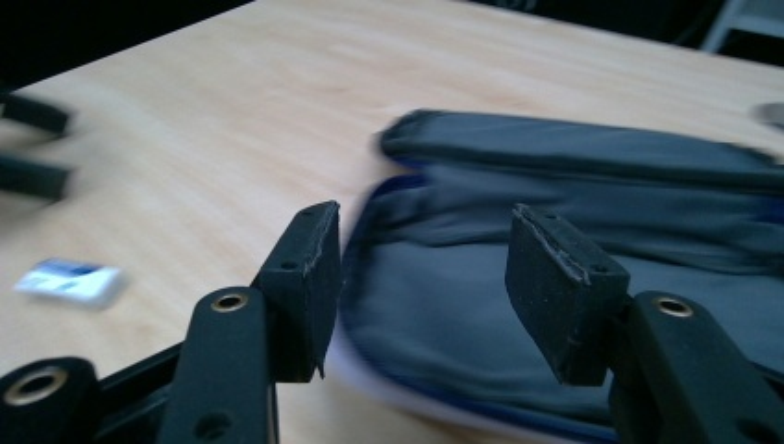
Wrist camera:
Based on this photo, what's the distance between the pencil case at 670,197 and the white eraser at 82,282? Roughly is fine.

approx. 29 cm

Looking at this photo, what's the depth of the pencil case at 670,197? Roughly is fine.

approx. 20 cm

